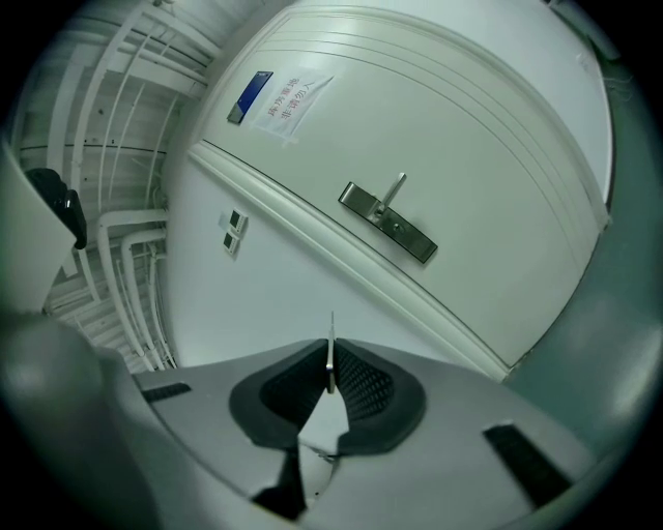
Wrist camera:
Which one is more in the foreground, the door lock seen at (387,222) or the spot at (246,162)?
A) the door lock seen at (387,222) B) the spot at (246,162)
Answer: A)
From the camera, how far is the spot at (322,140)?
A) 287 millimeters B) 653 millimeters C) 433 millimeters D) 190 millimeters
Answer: C)
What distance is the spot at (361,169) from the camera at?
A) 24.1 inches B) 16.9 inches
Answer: B)
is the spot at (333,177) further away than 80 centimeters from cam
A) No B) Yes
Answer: A)
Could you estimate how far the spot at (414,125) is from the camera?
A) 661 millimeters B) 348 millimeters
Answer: B)
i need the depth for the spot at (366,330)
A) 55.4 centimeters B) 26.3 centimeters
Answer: A)
